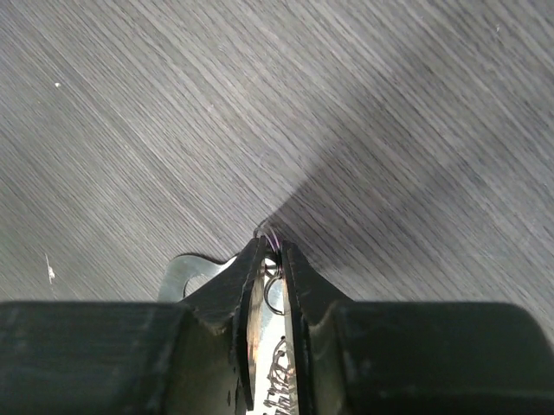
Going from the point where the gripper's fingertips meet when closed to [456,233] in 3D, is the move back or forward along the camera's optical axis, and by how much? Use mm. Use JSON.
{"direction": "back", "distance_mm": 26}

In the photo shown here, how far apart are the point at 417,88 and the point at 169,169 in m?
0.111

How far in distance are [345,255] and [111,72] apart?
133mm

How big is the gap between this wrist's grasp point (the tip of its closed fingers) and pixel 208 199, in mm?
38

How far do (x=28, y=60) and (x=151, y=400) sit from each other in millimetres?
201

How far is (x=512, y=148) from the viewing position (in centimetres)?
10.8

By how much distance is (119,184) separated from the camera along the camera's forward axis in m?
0.175

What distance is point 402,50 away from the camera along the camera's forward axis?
11.0 centimetres

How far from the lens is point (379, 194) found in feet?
0.422

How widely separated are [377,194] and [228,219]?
0.068 meters

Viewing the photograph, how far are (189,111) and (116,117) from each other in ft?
0.137

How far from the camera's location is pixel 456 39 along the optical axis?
10.4 centimetres

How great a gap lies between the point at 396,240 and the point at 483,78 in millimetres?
63

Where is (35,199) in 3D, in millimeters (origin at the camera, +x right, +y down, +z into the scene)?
(-148, -5, 204)

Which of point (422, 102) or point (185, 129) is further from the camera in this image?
point (185, 129)

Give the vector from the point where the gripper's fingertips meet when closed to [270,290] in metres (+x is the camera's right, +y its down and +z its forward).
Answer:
(-0.001, 0.021, 0.011)

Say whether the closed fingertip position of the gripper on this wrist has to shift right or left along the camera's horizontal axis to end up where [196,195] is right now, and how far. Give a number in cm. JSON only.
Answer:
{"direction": "left", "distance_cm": 3.5}

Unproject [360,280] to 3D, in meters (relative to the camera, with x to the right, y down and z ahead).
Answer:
(0.035, 0.031, 0.144)

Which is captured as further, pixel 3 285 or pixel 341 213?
pixel 3 285

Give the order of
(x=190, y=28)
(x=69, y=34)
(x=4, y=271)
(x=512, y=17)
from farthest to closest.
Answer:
(x=4, y=271), (x=69, y=34), (x=190, y=28), (x=512, y=17)

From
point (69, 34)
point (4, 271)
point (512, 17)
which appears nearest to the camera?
point (512, 17)

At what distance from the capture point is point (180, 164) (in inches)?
6.17

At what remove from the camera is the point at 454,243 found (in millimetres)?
125

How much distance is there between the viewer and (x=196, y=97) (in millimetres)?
142

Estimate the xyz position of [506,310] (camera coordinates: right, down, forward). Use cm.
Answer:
(2.4, 1.1, 3.5)

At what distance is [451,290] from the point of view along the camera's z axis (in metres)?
0.132

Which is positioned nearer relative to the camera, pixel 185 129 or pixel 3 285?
pixel 185 129
